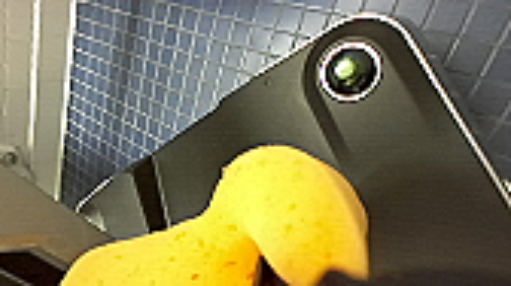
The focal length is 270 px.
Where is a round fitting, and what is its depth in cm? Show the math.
Pixel: (351, 62)
Edge pixels: (320, 69), (378, 69)
Apparent size = 378 − 320 = 58 px
Actual size ≈ 5.0 cm
Distance = focal length × actual size / apparent size = 270 × 5.0 / 58 = 23.3 cm
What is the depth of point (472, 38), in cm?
40.4
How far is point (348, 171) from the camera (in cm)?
25.6
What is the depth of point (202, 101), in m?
0.688
